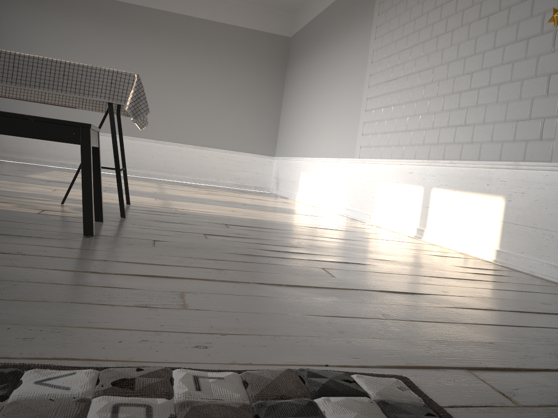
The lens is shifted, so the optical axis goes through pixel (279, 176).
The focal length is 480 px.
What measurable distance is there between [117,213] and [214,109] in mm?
5170

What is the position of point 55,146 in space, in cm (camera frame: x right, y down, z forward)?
(-333, -45, 720)

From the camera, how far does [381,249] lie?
109 inches

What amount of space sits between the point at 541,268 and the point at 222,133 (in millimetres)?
5932

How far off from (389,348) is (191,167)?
22.5ft

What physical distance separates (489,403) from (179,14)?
7.59 metres

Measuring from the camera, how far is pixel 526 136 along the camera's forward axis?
8.85ft

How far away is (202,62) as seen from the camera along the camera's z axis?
7.71 m

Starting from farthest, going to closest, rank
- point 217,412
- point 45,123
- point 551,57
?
point 551,57 > point 45,123 > point 217,412

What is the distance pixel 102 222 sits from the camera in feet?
7.85

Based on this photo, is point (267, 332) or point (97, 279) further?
point (97, 279)

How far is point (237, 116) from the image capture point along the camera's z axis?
7896mm

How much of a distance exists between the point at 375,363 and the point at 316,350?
0.12 metres

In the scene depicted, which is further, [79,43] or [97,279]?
[79,43]

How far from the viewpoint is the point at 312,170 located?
20.3 feet

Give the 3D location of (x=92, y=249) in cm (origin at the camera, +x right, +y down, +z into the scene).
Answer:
(-67, 26, 172)

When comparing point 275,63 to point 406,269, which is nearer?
point 406,269

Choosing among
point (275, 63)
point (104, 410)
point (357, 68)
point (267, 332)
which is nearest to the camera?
point (104, 410)

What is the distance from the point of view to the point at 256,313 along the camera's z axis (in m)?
1.22

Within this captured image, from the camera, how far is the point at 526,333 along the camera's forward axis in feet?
4.51

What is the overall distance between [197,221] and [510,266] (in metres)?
1.81

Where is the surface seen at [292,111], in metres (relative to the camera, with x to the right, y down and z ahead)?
(0.21, -0.99, 7.43)

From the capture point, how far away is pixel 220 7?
775cm
